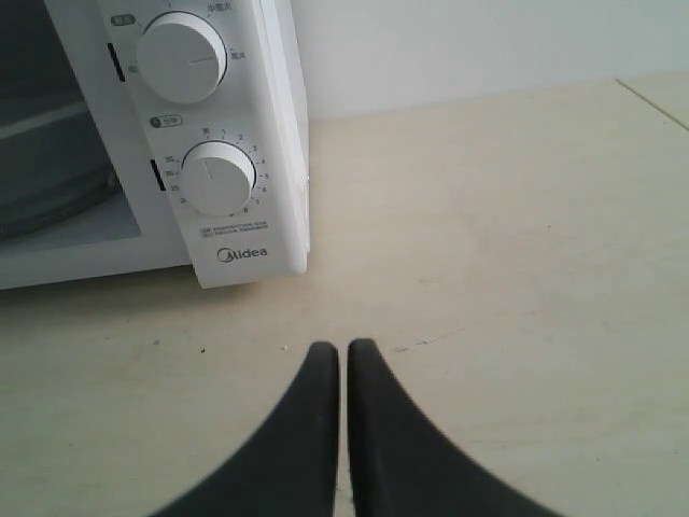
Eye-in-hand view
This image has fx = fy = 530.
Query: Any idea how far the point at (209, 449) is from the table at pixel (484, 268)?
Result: They're about 23.1 cm apart.
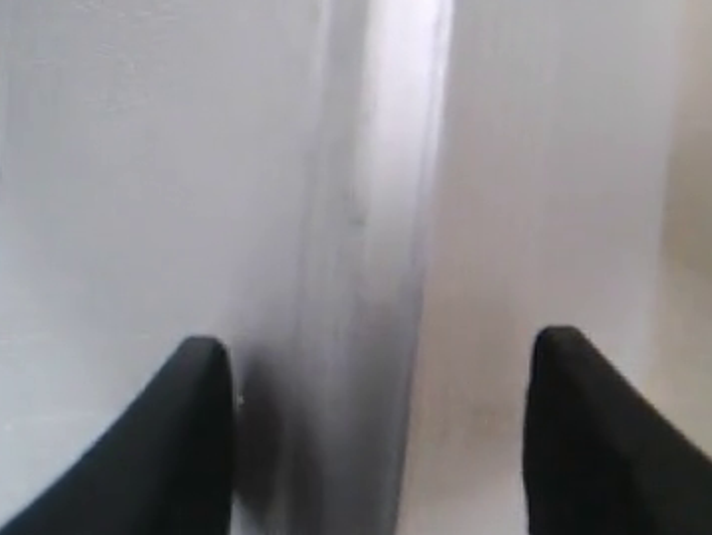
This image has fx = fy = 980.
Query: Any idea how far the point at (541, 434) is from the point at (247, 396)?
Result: They're about 4.0 cm apart.
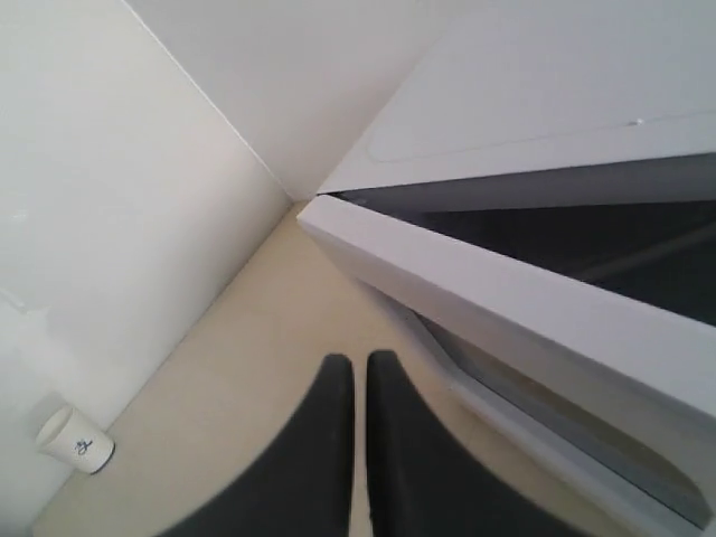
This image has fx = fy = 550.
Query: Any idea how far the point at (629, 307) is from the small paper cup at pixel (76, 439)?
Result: They're about 78.7 cm apart.
